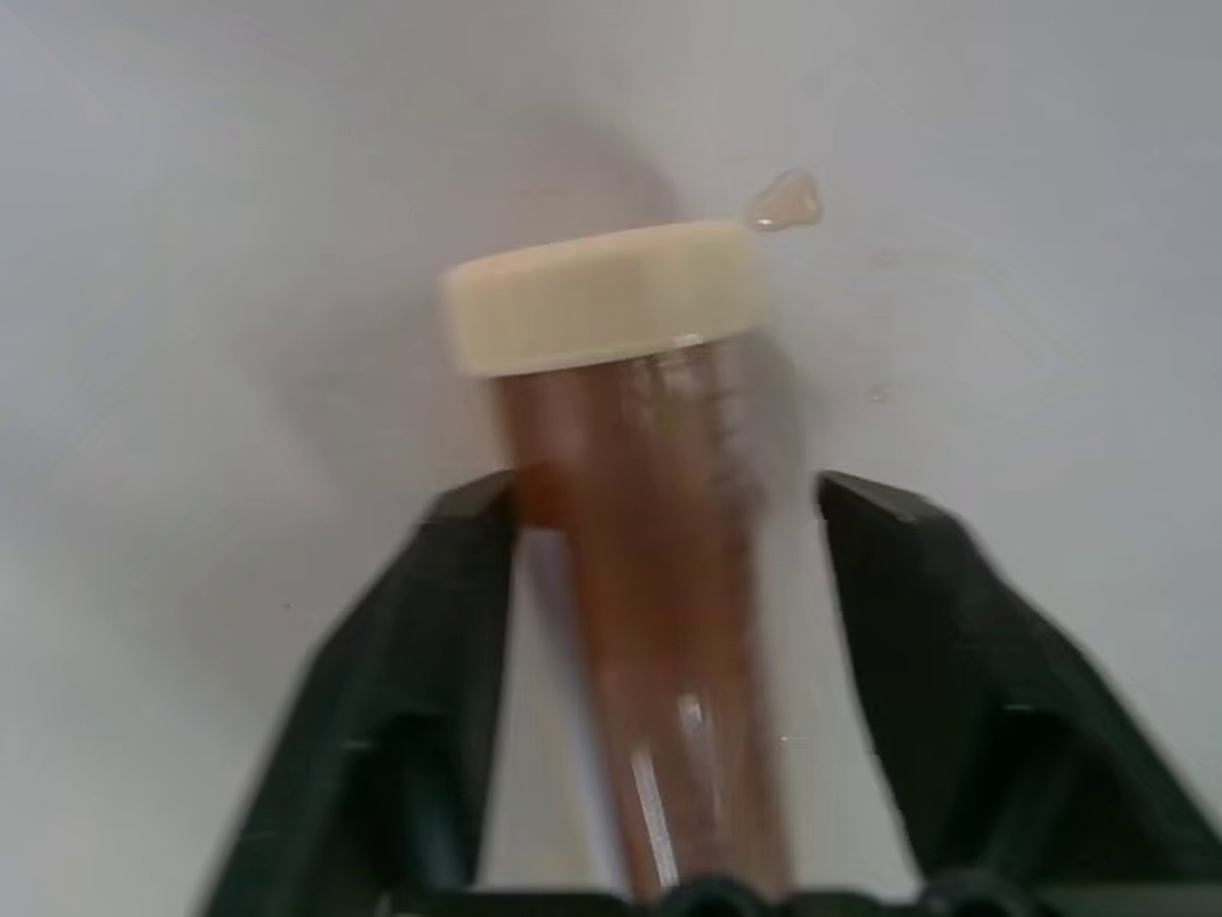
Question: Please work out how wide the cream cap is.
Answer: 1.3 centimeters.

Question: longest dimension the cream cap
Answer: 3.7 centimeters.

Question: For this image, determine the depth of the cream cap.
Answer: 8.1 centimeters.

